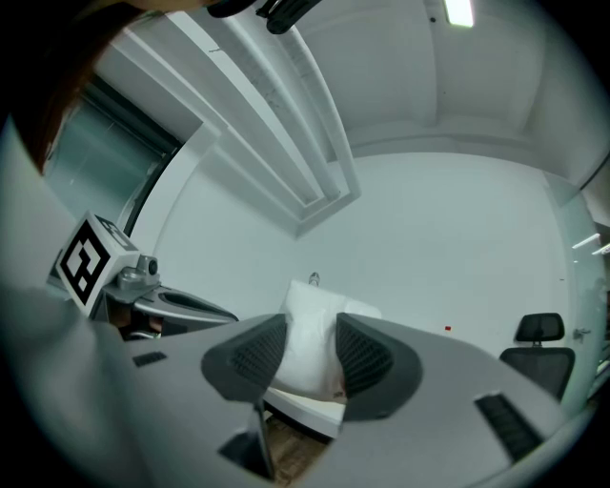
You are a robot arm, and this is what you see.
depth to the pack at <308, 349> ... 10.3 centimeters
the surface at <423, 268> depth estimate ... 74.0 centimeters
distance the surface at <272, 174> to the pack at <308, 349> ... 112.3 centimeters
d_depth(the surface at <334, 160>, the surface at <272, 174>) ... 45.0 centimeters
